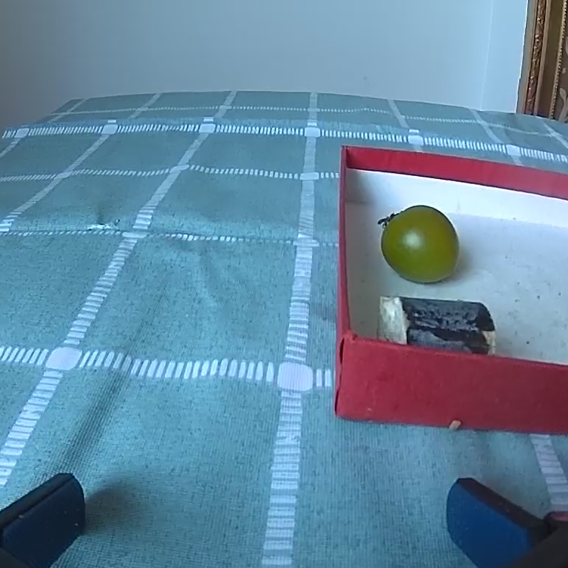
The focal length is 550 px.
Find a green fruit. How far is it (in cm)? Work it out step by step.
Location: (420, 242)
Opposite edges: (417, 205), (422, 282)
Apparent size = sqrt((422 - 417)^2 + (282 - 205)^2) = 77 px
Physical size ≈ 3.5 cm
Depth = focal length * physical size / apparent size = 550 * 3.5 / 77 = 25.0 cm
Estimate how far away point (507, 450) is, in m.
0.173
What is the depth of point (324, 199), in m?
0.336
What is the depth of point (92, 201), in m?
0.330
